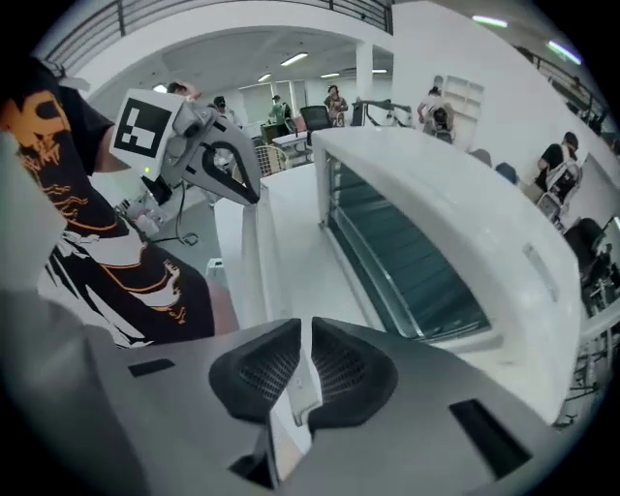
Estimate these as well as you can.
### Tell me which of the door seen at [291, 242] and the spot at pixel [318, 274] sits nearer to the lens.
The spot at pixel [318, 274]

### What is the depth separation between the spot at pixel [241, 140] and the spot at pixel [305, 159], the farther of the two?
2.290 m

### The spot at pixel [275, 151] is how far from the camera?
1.266 m

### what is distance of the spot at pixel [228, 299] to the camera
0.375 m

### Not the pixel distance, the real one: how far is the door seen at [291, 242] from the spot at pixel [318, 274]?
0.129 m

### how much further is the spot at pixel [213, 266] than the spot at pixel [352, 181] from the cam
0.958 m

